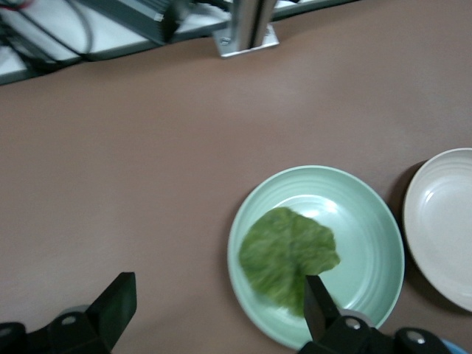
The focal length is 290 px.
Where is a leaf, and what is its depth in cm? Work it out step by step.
Location: (287, 258)
Edges: (264, 300), (309, 218)
Size in the image = sqrt((309 - 264)^2 + (300 - 218)^2) = 94 px
Actual size ≈ 10.7 cm
Distance from the camera = focal length * actual size / size in the image = 290 * 10.7 / 94 = 33.0 cm
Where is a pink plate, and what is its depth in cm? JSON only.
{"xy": [442, 221], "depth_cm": 36.0}
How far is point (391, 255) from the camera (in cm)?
32.9
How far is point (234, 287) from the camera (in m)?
0.30
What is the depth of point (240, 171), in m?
0.35
